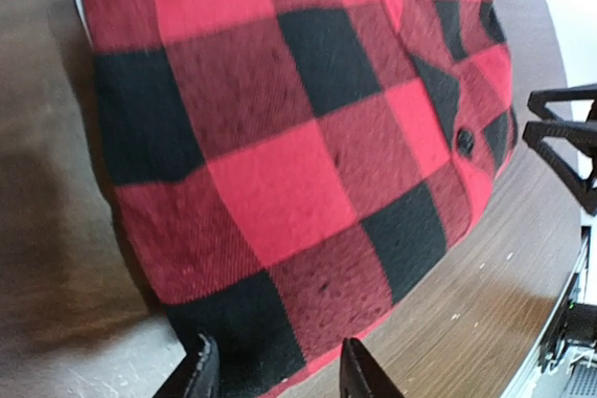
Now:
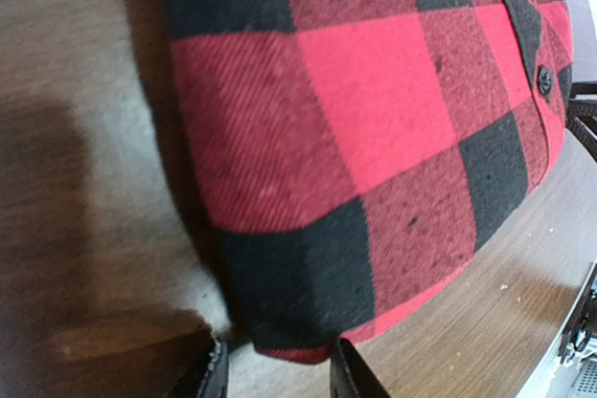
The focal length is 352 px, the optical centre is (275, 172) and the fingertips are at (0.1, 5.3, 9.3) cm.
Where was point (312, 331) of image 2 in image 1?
[252, 381]
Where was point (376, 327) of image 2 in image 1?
[309, 369]
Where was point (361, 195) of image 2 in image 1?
[266, 268]
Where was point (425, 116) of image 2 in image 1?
[323, 205]
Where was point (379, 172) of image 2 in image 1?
[280, 251]
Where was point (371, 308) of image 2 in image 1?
[300, 355]
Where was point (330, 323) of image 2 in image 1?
[266, 370]
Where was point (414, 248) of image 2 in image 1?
[329, 307]
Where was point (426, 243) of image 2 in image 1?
[340, 303]
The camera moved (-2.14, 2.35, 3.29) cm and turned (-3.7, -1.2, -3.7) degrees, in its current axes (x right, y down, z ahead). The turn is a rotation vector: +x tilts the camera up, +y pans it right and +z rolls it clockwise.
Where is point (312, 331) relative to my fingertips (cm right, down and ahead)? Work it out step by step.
Same point in image 1: (252, 381)
Lens distortion: too large to triangulate
Depth by eye ≈ 8.2 cm
Right of the camera ≈ 0.9 cm
Down from the camera ≈ 4.0 cm
From the fingertips = (right, down, depth) − fingertips = (0.9, 4.0, 8.2) − (0.1, 5.3, 9.3) = (0.8, -1.3, -1.1) cm
Is that point where the fingertips would close? maybe
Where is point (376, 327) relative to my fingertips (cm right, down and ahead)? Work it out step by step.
Same point in image 1: (309, 369)
Lens distortion: too large to triangulate
Depth by eye ≈ 9.0 cm
Right of the camera ≈ 2.9 cm
Down from the camera ≈ 4.4 cm
From the fingertips = (right, down, depth) − fingertips = (2.9, 4.4, 9.0) − (0.1, 5.3, 9.3) = (2.8, -0.9, -0.3) cm
Is that point where the fingertips would close? maybe
